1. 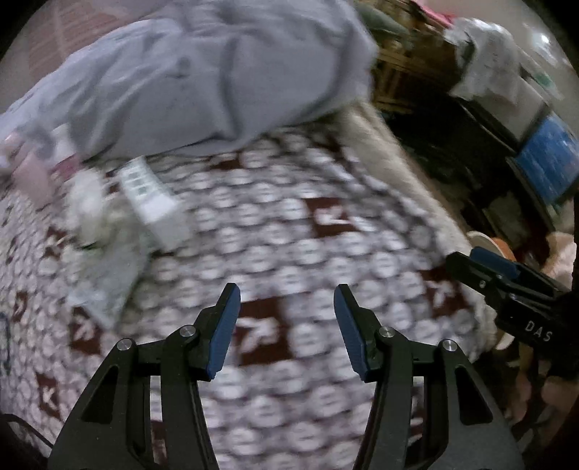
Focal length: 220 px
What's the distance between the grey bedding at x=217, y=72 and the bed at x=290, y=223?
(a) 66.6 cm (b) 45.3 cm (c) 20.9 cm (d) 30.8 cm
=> c
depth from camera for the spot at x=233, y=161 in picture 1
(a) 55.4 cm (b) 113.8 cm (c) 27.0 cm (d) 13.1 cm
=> c
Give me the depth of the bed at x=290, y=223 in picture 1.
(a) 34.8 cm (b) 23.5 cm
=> b
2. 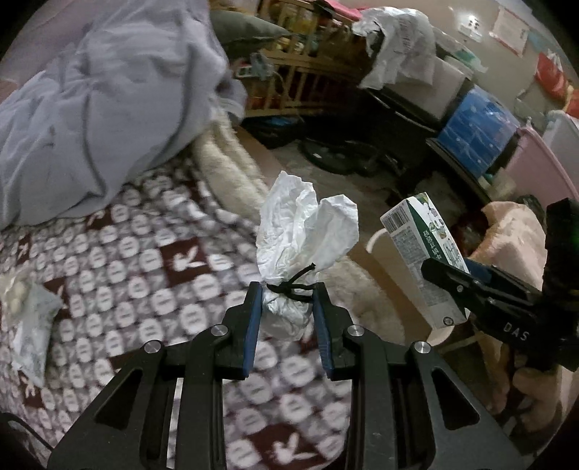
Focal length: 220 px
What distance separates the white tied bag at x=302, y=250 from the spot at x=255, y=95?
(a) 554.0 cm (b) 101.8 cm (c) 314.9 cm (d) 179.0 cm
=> b
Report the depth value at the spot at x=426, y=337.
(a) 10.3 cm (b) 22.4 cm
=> b
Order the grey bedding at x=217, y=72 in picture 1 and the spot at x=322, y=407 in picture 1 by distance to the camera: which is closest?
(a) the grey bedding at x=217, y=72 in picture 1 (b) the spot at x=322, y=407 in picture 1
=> b
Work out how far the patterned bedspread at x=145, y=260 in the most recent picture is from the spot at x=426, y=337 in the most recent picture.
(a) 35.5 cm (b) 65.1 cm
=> a
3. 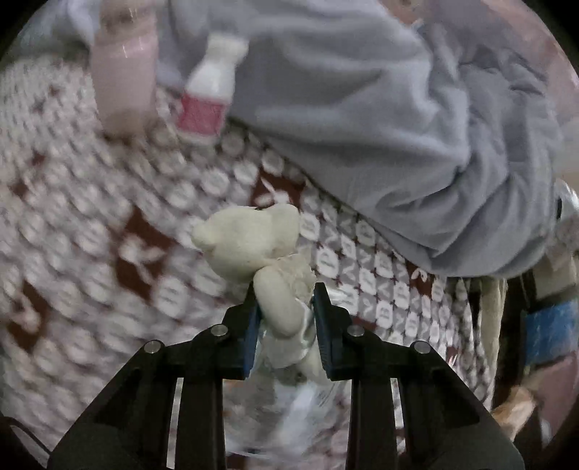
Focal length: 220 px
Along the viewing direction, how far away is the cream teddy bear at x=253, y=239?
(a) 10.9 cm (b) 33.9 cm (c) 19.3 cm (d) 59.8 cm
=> a
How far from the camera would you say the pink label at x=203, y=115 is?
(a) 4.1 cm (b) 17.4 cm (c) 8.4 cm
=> b
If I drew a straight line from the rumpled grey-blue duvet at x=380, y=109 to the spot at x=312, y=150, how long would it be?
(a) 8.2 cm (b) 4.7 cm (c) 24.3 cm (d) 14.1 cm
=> a
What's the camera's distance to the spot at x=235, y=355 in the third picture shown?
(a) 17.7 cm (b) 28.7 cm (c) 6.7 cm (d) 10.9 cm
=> c
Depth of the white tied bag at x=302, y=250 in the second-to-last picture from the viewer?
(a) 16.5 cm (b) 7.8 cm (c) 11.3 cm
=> c
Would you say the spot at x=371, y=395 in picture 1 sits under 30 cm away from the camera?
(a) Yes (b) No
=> a
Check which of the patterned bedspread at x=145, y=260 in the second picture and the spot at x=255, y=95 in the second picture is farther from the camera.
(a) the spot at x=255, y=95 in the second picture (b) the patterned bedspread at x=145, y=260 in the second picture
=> a
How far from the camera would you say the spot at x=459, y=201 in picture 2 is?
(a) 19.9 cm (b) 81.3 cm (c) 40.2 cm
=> b
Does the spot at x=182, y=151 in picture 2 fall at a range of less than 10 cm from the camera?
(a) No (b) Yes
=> a
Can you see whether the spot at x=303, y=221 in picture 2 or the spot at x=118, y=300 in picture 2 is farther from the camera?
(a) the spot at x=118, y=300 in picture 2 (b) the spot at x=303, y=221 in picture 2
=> a
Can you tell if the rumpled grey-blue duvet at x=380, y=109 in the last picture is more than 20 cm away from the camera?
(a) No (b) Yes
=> a
